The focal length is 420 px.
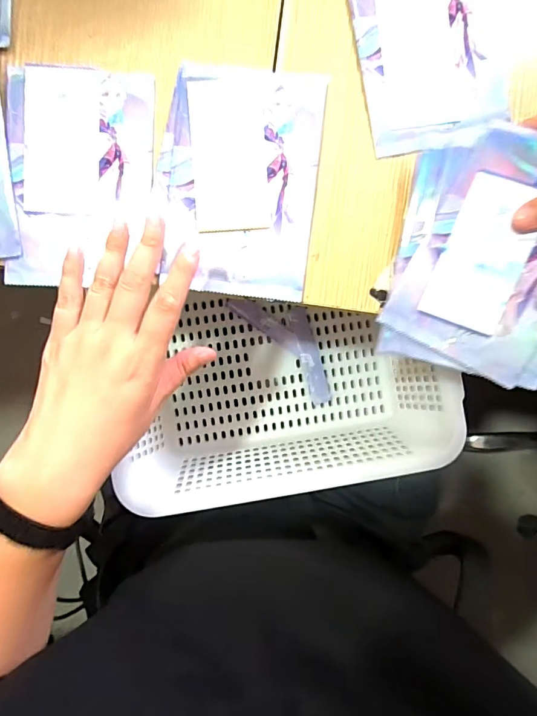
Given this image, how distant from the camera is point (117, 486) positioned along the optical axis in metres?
0.39

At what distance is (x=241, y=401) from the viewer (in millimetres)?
508

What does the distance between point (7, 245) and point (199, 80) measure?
0.683 feet

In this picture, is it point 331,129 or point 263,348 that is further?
point 263,348

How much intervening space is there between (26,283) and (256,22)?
0.29m

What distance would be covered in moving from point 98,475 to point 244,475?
0.17m

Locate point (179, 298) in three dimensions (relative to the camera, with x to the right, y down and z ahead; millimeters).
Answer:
(-64, -43, 298)

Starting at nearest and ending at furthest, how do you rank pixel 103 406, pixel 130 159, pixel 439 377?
pixel 103 406 → pixel 130 159 → pixel 439 377

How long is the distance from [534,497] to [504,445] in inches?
9.23

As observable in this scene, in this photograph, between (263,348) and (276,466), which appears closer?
(276,466)

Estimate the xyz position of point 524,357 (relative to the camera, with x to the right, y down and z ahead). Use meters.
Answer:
(0.203, -0.001, 0.331)

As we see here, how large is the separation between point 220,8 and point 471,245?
0.29 metres

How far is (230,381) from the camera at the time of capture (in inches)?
20.01

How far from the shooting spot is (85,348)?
298 millimetres

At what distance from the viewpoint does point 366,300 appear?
0.36 metres

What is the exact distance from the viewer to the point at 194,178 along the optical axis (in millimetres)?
342

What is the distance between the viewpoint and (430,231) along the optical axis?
1.132 ft

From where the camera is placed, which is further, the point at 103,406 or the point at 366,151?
the point at 366,151

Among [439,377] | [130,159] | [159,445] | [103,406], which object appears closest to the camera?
[103,406]

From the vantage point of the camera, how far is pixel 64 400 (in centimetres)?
29.0

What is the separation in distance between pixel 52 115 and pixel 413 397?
1.417ft

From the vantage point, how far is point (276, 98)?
1.127 ft

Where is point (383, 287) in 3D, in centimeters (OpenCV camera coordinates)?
(9.8, -6.1, 35.9)
